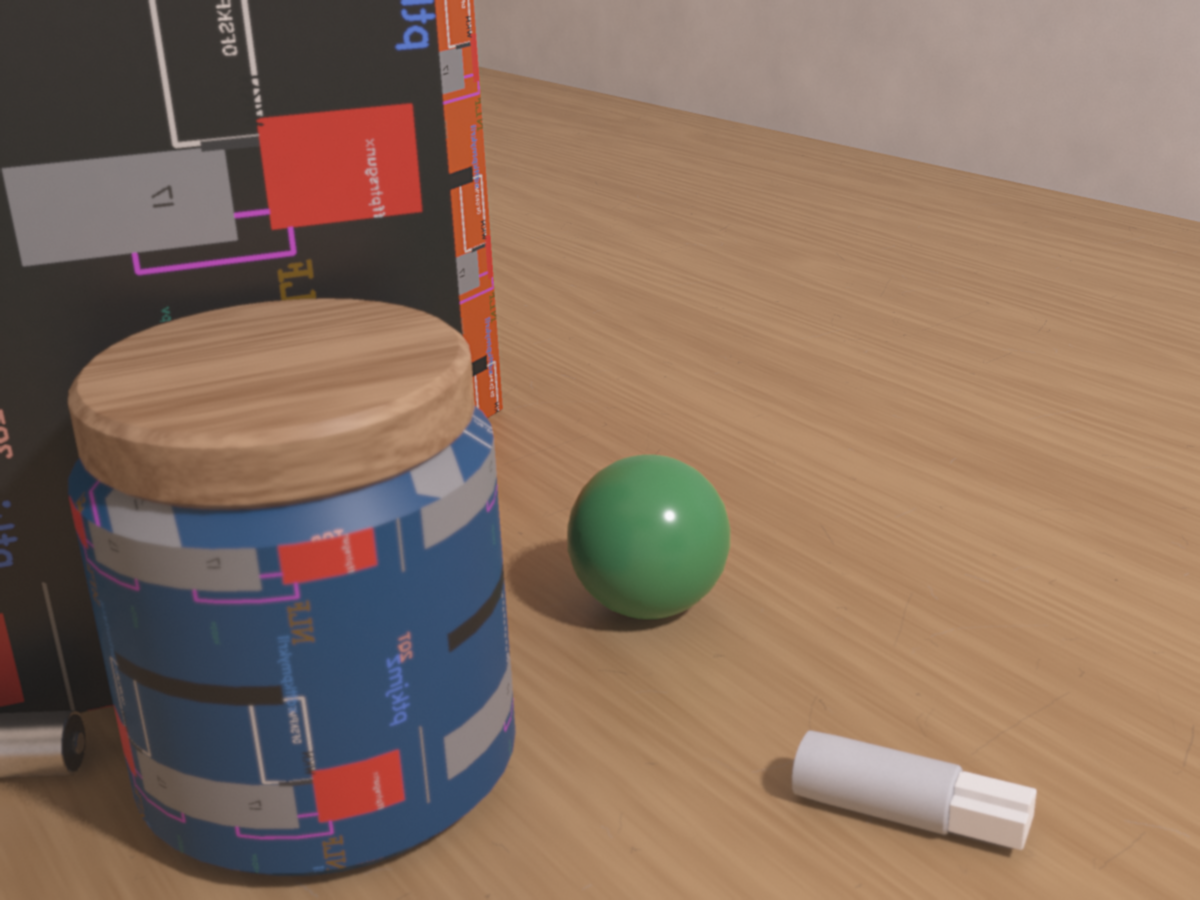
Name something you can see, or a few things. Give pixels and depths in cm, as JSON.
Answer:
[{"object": "jar", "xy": [296, 580], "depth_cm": 25.1}, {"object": "plug", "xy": [911, 789], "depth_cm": 28.5}]

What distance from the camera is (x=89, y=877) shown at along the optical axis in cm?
28.7

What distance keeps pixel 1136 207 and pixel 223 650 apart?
59.9cm

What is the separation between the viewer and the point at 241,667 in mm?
257

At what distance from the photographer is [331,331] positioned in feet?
0.952

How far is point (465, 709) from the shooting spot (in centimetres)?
28.3

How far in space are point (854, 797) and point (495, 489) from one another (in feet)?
0.321

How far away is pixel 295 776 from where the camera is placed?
267 millimetres

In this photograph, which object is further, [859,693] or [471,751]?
[859,693]

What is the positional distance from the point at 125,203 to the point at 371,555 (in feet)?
0.337

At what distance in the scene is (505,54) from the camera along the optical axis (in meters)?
1.171

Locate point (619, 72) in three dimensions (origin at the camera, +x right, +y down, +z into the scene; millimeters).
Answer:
(15, -282, 1049)

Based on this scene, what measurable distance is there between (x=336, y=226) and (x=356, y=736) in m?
0.116

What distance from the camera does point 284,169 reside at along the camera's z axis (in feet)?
1.006

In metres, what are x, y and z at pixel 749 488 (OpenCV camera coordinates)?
(0.047, 0.012, 0.440)

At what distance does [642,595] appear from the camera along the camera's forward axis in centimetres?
35.1

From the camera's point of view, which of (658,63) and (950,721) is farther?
(658,63)

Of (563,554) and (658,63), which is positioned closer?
(563,554)
